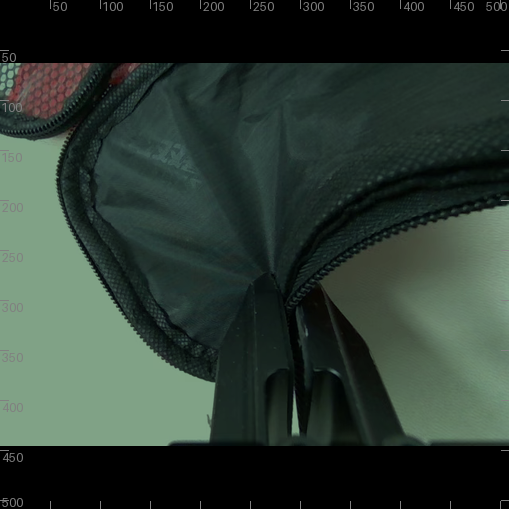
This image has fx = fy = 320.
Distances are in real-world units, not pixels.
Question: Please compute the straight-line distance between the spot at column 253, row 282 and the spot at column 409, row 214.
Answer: Roughly 3.8 centimetres in a straight line.

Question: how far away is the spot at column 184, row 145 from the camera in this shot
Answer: It's roughly 12.1 centimetres from the lens.

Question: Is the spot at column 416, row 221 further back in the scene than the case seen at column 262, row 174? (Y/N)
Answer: N

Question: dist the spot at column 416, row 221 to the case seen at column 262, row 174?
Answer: Straight line: 6.1 centimetres.

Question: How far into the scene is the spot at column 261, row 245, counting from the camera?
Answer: 10.4 centimetres, roughly.

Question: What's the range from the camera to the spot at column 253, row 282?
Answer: I'd estimate 7.8 centimetres.

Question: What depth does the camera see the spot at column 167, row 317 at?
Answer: Somewhere near 10.4 centimetres.

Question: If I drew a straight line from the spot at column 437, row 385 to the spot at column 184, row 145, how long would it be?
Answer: Around 13.1 centimetres.

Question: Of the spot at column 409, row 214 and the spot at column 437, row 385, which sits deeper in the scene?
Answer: The spot at column 437, row 385 is the farther one.

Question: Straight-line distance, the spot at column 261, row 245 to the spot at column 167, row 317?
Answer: Best guess: 3.9 centimetres.

